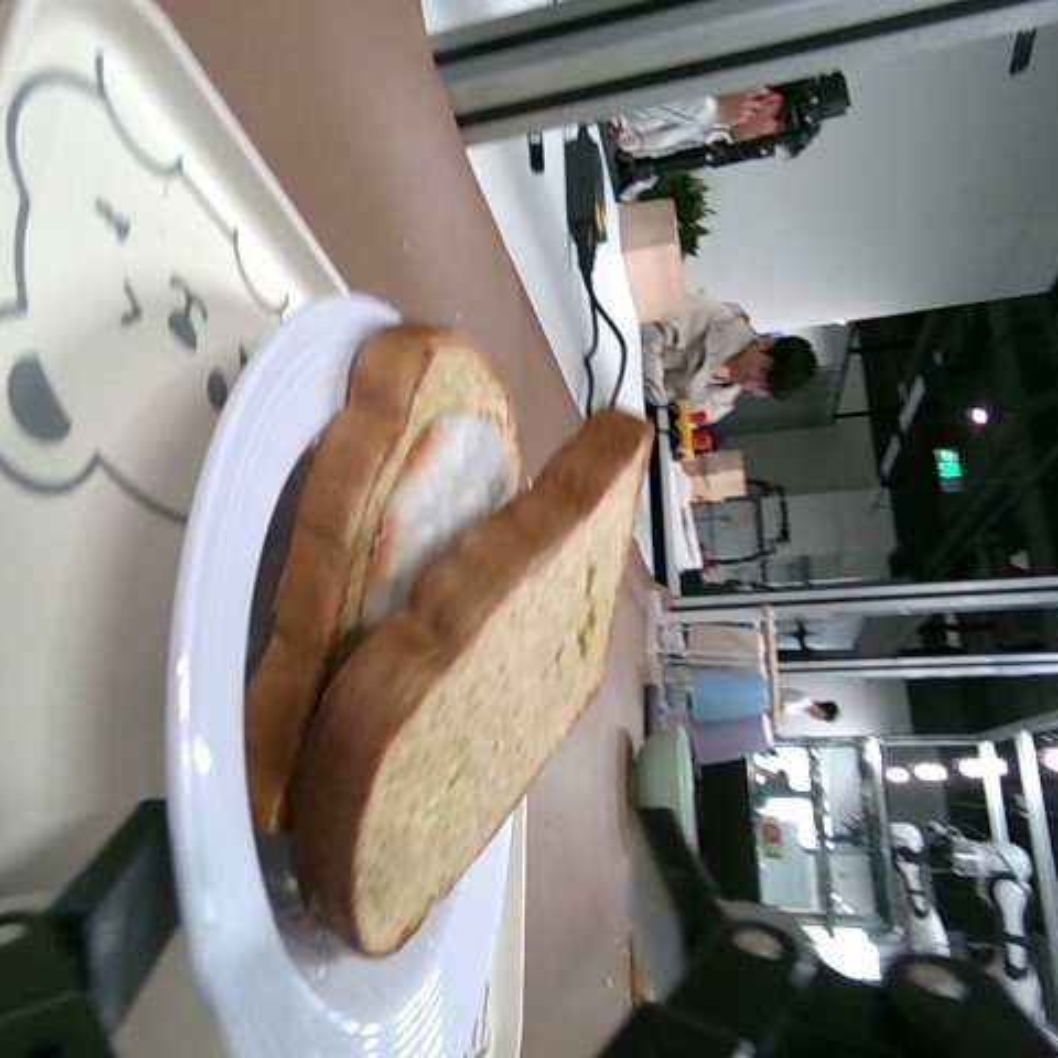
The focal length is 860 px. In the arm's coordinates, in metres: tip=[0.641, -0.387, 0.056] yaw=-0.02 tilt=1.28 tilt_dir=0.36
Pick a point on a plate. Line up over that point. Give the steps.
Plate: at (287, 990)
Where the gripper would land: (250, 859)
Error right in the image ≈ -0.002 m
Error up in the image ≈ -0.024 m
Image right, in the arm's axes = (cos(yaw), sin(yaw)) = (cos(-0.02), sin(-0.02)) = (1.000, -0.020)
Image up, in the arm's axes = (-sin(yaw), cos(yaw)) = (0.020, 1.000)
Move = error right · image right + error up · image up = -0.002 · (1.000, -0.020) + (-0.024) · (0.020, 1.000) = (-0.002, -0.024) m
New position = tip + move = (0.641, -0.387) + (-0.002, -0.024) = (0.639, -0.411) m
Length of the move = √((-0.002)² + (-0.024)²) = 0.024 m
Lined up to begin with (within 0.02 m)? 0.024 ≥ 0.02, so no
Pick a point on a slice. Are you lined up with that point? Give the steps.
Slice: at (463, 693)
Where the gripper would land: (250, 859)
Error right in the image ≈ 0.029 m
Error up in the image ≈ 0.035 m
Image right, in the arm's axes = (cos(yaw), sin(yaw)) = (cos(-0.02), sin(-0.02)) = (1.000, -0.020)
Image up, in the arm's axes = (-sin(yaw), cos(yaw)) = (0.020, 1.000)
Move = error right · image right + error up · image up = 0.029 · (1.000, -0.020) + 0.035 · (0.020, 1.000) = (0.030, 0.034) m
New position = tip + move = (0.641, -0.387) + (0.030, 0.034) = (0.671, -0.353) m
Length of the move = √(0.030² + 0.034²) = 0.045 m
Lined up (within 0.02 m)? 0.045 ≥ 0.02, so no
